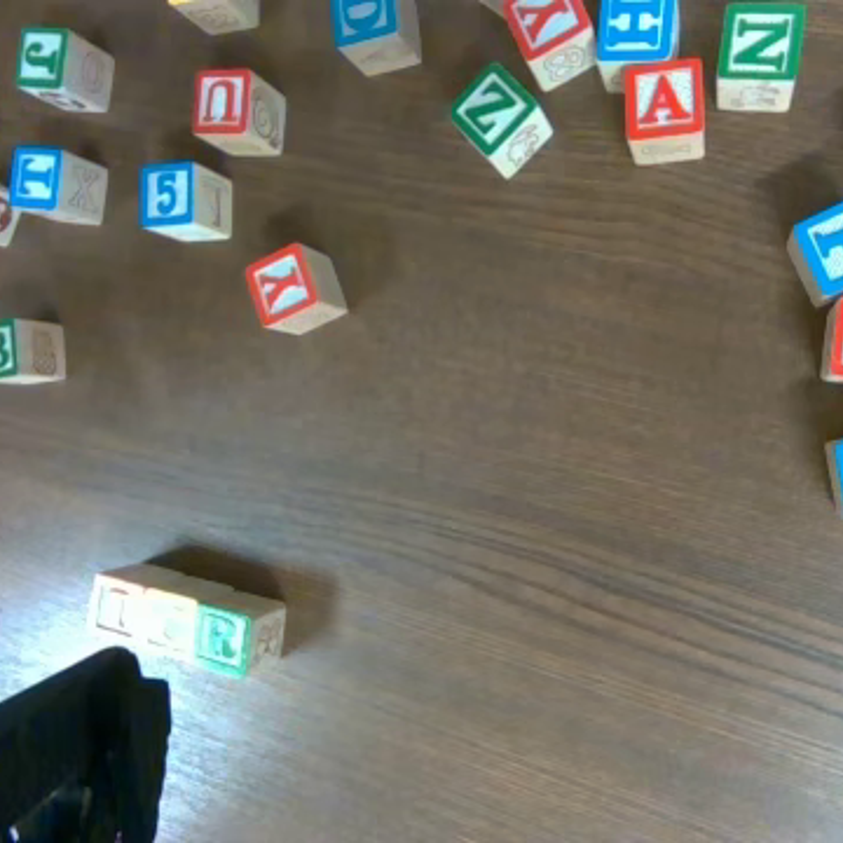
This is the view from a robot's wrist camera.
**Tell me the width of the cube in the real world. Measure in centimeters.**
3 centimeters

